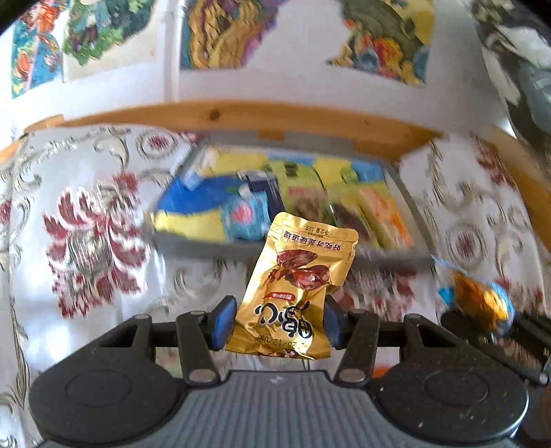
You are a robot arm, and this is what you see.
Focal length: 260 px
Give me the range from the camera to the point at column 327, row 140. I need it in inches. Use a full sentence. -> Measured from the camera, the point at column 327, row 140 is 17.9 inches away.
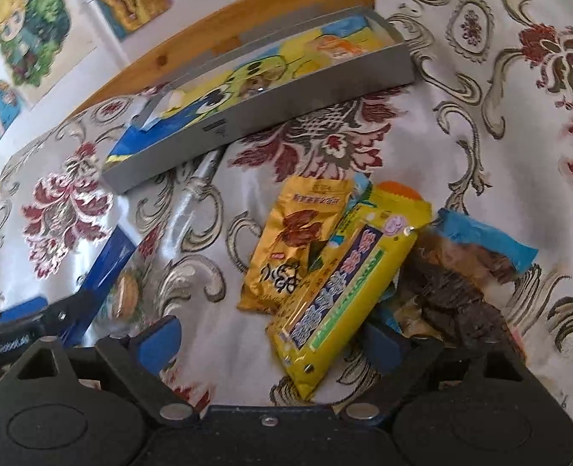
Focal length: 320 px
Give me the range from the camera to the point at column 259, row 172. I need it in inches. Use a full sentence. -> Measured from the camera, the point at column 259, row 172 is 10.1 inches away.
